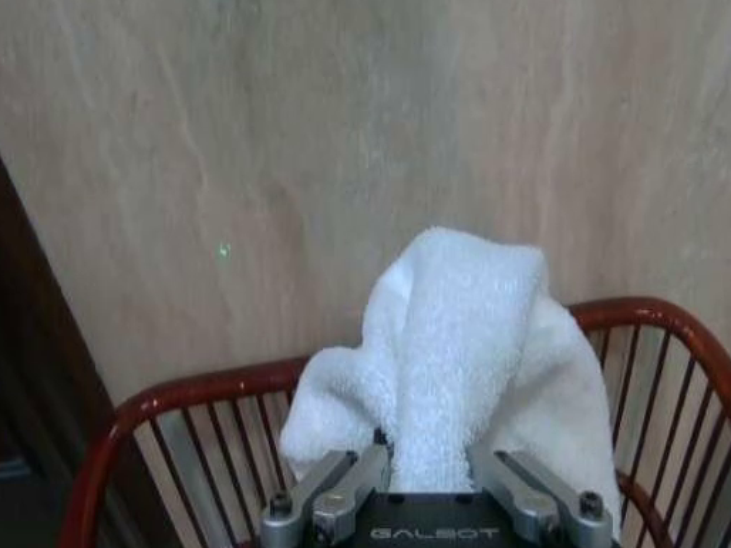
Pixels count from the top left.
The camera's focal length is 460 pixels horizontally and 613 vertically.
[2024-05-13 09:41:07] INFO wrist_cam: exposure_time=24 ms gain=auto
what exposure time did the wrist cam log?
24 ms
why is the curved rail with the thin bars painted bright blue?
It isn't blue, the rail is a glossy reddish brown.
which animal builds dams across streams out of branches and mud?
Beavers build dams out of branches and mud.
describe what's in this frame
A gripper marked GALBOT is holding up a fluffy white cloth in front of a reddish-brown railed piece with thin bars, with a beige streaked surface behind it.
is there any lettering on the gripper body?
Yes, there is lettering on the dark part between the fingers.
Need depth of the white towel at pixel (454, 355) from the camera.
approximately 0.181 metres
